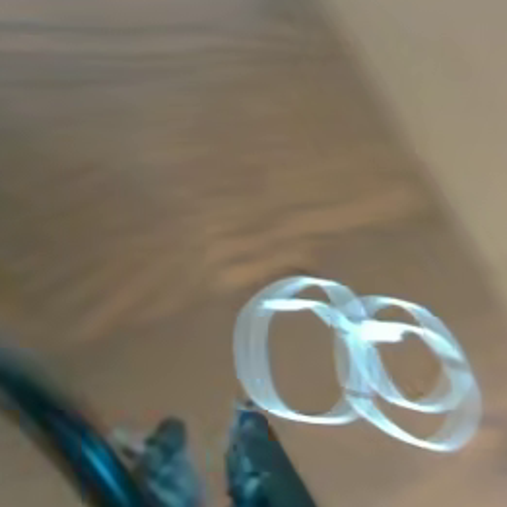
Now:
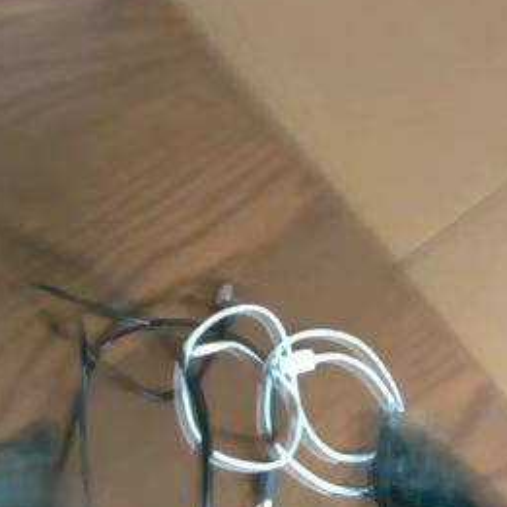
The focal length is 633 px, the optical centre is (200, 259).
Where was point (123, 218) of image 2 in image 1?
[265, 171]
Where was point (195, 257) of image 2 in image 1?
[321, 219]
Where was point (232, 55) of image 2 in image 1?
[370, 64]
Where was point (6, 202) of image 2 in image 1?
[172, 132]
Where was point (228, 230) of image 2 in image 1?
[350, 204]
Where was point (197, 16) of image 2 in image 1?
[345, 26]
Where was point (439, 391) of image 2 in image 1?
out of view
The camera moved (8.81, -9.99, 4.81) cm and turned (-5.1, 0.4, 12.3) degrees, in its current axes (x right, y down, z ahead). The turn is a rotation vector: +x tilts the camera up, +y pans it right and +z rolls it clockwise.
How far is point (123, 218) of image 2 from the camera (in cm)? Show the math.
Match in image 1: (265, 171)
Lens distortion: small
Corrected for the turn = (265, 171) rotated by (5.1, -0.4, -12.3) degrees = (235, 102)
Disparity in y = 102 - 218 = -116 px
Pixels from centre = 102 - 259 = -157 px
Depth = (focal length * move down - pixels from centre * move ahead) / disparity = (633 * (-9.99) - (-157) * 4.81) / (-116) = (-6323.67 - (-755.17)) / (-116) = -5568.5 / (-116) = 48.0 cm
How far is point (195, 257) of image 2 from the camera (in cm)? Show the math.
Match in image 1: (321, 219)
Lens distortion: small
Corrected for the turn = (321, 219) rotated by (5.1, -0.4, -12.3) degrees = (300, 138)
Disparity in y = 138 - 257 = -119 px
Pixels from centre = 138 - 259 = -121 px
Depth = (focal length * move down - pixels from centre * move ahead) / disparity = (633 * (-9.99) - (-121) * 4.81) / (-119) = (-6323.67 - (-582.01)) / (-119) = -5741.66 / (-119) = 48.2 cm
